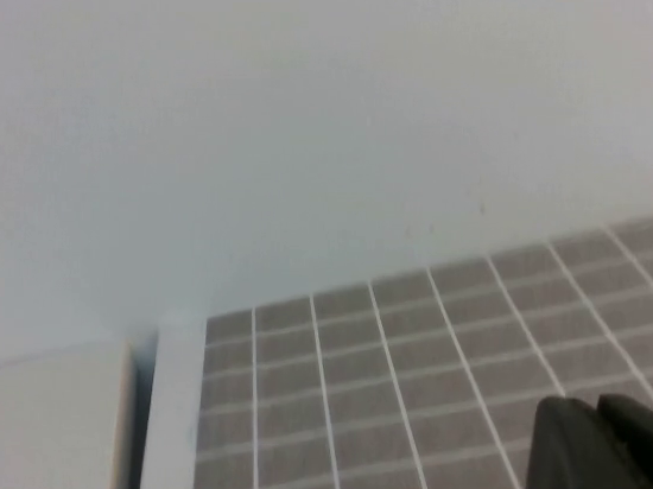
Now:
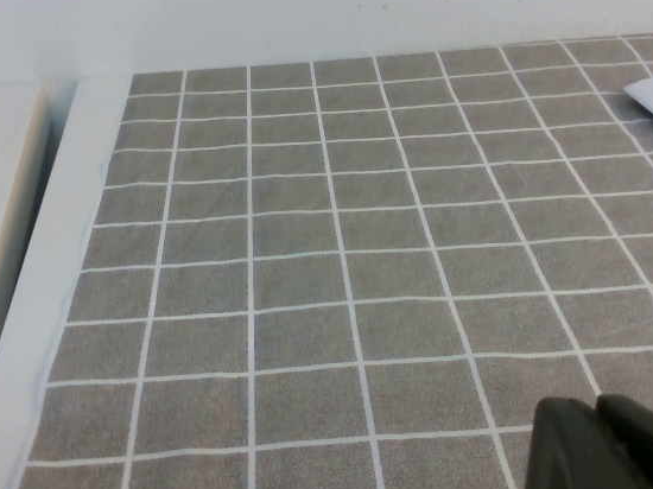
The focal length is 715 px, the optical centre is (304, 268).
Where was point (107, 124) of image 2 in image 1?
[189, 379]
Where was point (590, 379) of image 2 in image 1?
out of view
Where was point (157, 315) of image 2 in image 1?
out of view
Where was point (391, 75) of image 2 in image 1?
[447, 288]
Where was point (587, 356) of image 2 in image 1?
out of view
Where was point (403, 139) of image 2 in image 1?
[470, 368]
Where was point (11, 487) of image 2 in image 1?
out of view
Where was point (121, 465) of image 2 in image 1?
out of view
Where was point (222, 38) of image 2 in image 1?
[284, 274]
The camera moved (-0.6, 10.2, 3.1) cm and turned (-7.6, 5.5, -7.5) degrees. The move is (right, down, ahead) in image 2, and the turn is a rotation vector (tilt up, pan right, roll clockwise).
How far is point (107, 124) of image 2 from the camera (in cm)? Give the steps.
In image 1: (189, 379)
Lens distortion: small
Without the rotation = (189, 379) rotated by (7.6, -5.5, 7.5) degrees = (111, 264)
Disparity in y = 264 - 124 = 140 px
Pixels from centre = 264 - 268 = -4 px
Depth = (focal length * move down - pixels from centre * move ahead) / disparity = (715 * 10.2 - (-4) * 3.1) / 140 = (7293 - (-12.4)) / 140 = 7305.4 / 140 = 52.2 cm
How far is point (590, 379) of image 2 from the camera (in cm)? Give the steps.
In image 1: out of view, so can't triangulate
Depth ≈ 31.7 cm
